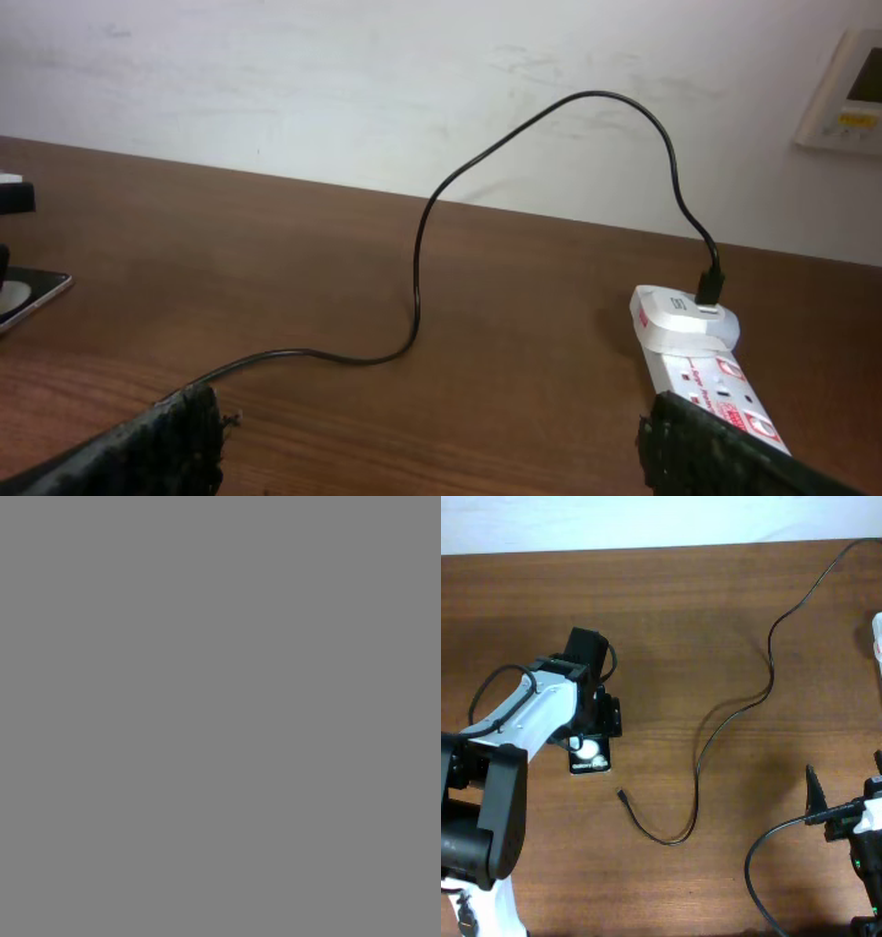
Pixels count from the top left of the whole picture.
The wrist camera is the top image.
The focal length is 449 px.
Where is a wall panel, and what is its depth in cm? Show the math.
Pixel: (848, 88)
Endpoints: (837, 43), (837, 150)
Size in the image = 150 - 43 = 107 px
True size ~ 12.0 cm
Distance from the camera = focal length * true size / size in the image = 449 * 12.0 / 107 = 50.4 cm
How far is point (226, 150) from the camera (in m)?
0.650
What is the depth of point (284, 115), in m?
0.610
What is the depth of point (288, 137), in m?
0.625
